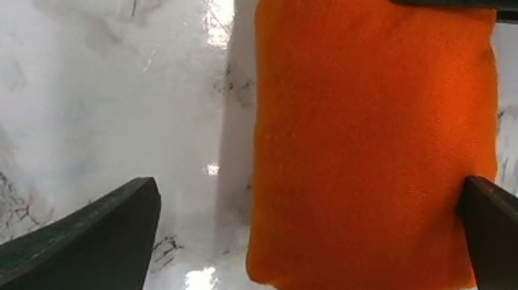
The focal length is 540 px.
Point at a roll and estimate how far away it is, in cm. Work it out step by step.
Position in the image: (367, 76)
Opposite edges: (255, 29), (494, 55)
Apparent size = √((494 - 255)² + (55 - 29)²) = 240 px
Actual size ≈ 6.8 cm
Depth = focal length × actual size / apparent size = 540 × 6.8 / 240 = 15.3 cm
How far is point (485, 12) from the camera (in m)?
0.148
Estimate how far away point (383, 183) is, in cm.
14.2
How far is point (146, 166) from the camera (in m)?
0.175
